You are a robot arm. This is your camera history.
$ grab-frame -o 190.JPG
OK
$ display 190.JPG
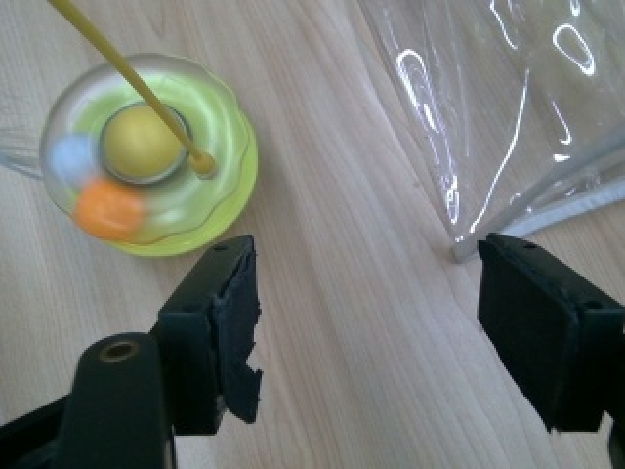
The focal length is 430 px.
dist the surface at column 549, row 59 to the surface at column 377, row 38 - 11.8cm.
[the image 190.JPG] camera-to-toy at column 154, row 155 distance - 17.7cm.
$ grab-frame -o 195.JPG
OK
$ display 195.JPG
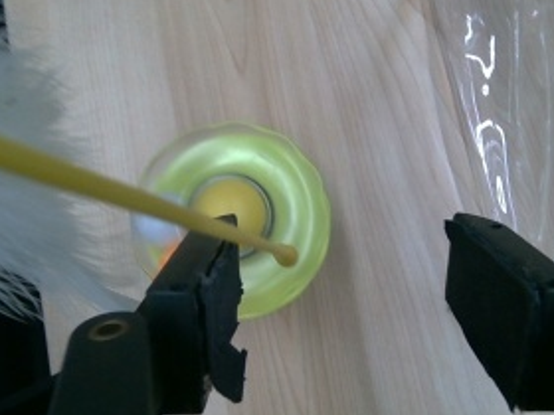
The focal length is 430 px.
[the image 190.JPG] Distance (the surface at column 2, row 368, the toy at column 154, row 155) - 12.8cm.
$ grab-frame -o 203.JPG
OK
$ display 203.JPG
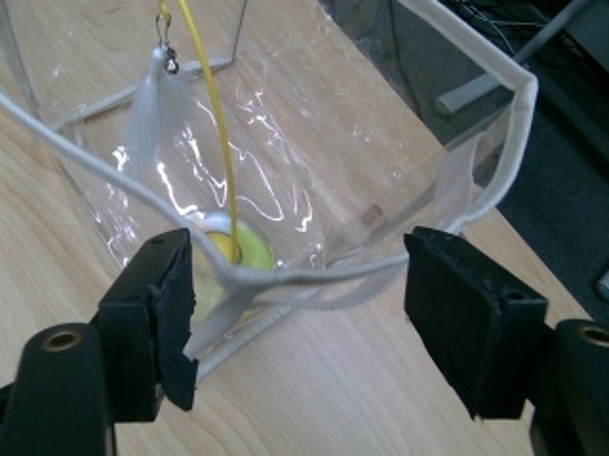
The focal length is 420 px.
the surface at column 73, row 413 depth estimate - 4.9cm.
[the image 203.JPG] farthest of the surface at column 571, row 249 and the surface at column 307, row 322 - The surface at column 571, row 249.
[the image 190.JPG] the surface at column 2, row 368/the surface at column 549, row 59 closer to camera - The surface at column 2, row 368.
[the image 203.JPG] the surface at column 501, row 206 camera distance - 139.2cm.
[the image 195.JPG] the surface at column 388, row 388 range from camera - 22.5cm.
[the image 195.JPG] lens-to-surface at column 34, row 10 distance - 26.2cm.
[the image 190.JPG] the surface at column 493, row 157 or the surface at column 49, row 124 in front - The surface at column 49, row 124.
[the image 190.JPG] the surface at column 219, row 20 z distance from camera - 25.7cm.
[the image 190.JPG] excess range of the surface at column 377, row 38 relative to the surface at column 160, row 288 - 4.6cm.
